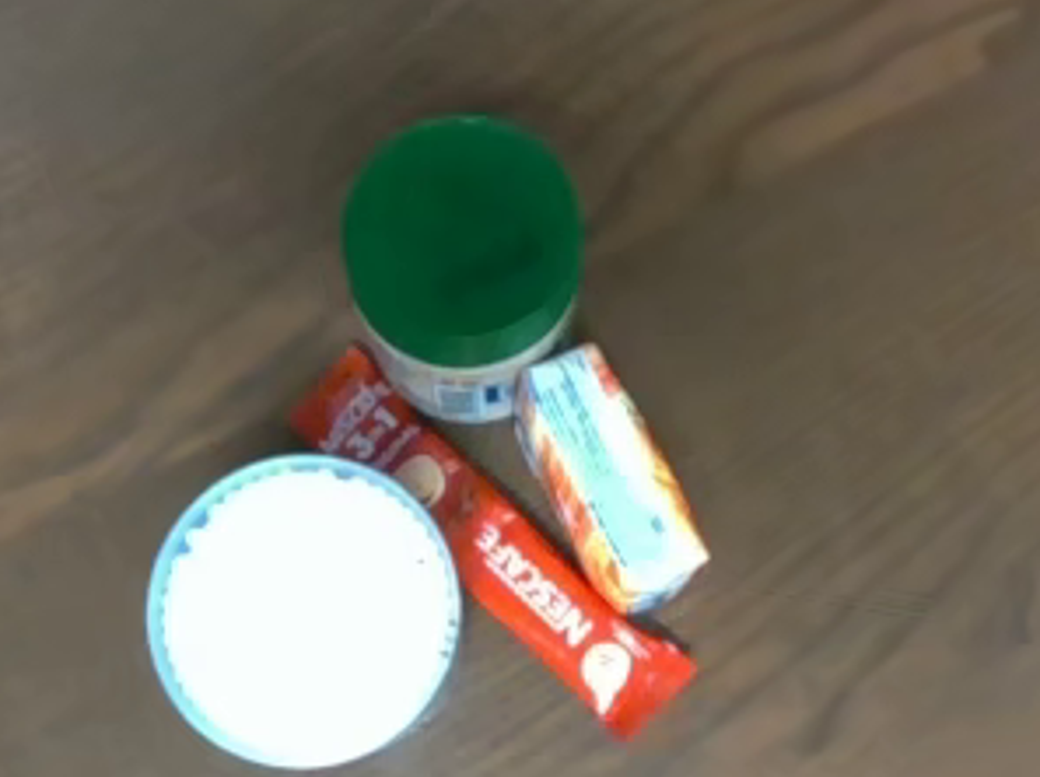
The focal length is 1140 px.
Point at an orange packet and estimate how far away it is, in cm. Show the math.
Location: (621, 666)
Opposite edges: (323, 382), (663, 705)
Span in the image = √((663 - 323)² + (705 - 382)²) = 469 px
Real span ≈ 15.3 cm
Distance = focal length × real span / span in the image = 1140 × 15.3 / 469 = 37.2 cm
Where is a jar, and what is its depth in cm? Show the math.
Location: (460, 229)
Opposite edges: (348, 269), (579, 269)
Span in the image = 579 - 348 = 231 px
Real span ≈ 6.2 cm
Distance = focal length × real span / span in the image = 1140 × 6.2 / 231 = 30.6 cm
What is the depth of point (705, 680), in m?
0.363
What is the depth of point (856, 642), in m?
0.364
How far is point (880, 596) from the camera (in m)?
0.366
